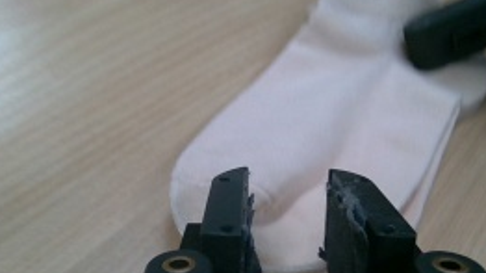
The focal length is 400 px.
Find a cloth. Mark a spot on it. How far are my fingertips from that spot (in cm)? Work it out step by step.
Where the fingertips would meet: pixel (285, 220), depth: about 11.2 cm
Cloth: pixel (340, 108), depth: about 16.8 cm
Ahead = object depth - fingertip depth = 16.8 - 11.2 = 5.6 cm
Right of the fingertips: about 2.8 cm
Down from the fingertips: about -4.3 cm
Total distance = sqrt(ahead^2 + right^2 + down^2) = sqrt(5.6^2 + 2.8^2 + (-4.3)^2) = 7.6 cm
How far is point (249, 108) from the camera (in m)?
0.157
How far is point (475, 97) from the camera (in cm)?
19.2
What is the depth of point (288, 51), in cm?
18.5
